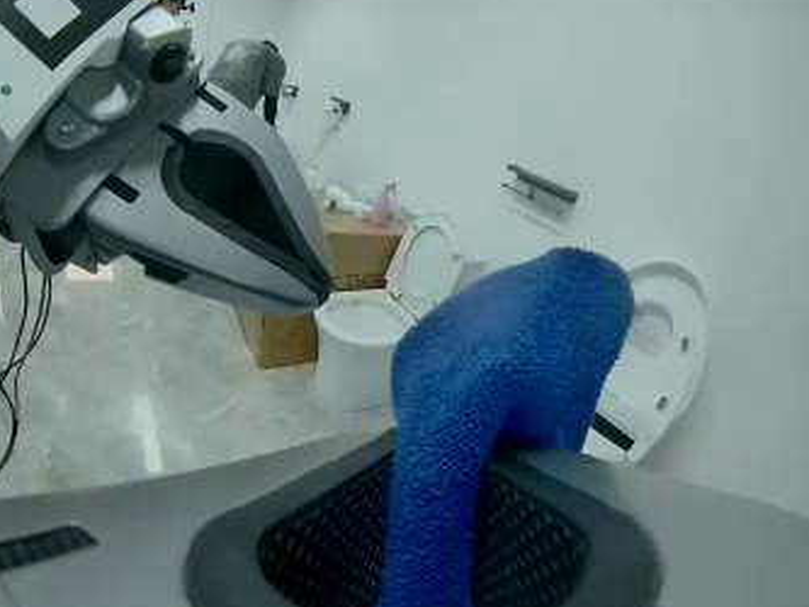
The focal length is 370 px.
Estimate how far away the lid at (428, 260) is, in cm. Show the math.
True size ~ 40.8 cm
Endpoints: (406, 306), (449, 221)
Size in pixels = sqrt((449 - 406)**2 + (306 - 221)**2) = 95 px
Depth = focal length * true size / size in pixels = 370 * 40.8 / 95 = 158.9 cm
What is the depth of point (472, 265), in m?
1.407
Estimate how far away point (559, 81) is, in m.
1.388
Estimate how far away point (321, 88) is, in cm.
294.4
